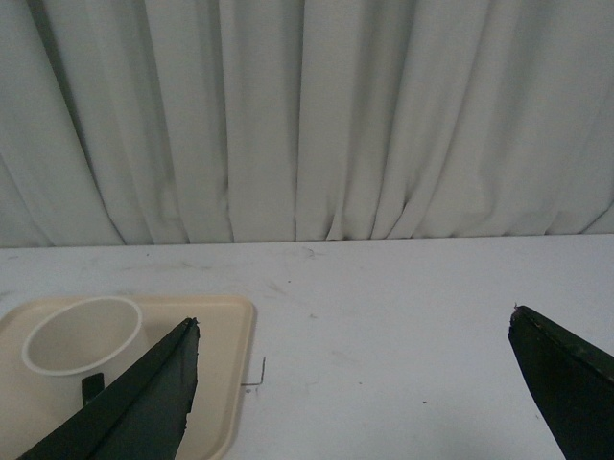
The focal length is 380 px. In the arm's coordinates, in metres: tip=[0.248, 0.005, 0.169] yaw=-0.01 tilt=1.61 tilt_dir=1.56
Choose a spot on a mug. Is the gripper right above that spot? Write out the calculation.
Mug: at (94, 335)
Where the gripper would land: below the image
Offset right in the image: about -0.231 m
Offset up in the image: about 0.218 m
Image right, in the arm's axes = (cos(yaw), sin(yaw)) = (cos(-0.01), sin(-0.01)) = (1.000, -0.010)
Image up, in the arm's axes = (-sin(yaw), cos(yaw)) = (0.010, 1.000)
Move = offset right * image right + offset up * image up = -0.231 * (1.000, -0.010) + 0.218 * (0.010, 1.000) = (-0.229, 0.220) m
Target = tip + move = (0.248, 0.005) + (-0.229, 0.220) = (0.019, 0.225) m
Length of the move = sqrt((-0.229)^2 + 0.220^2) = 0.318 m
Lined up (within 0.02 m)? 0.318 >= 0.02, so no
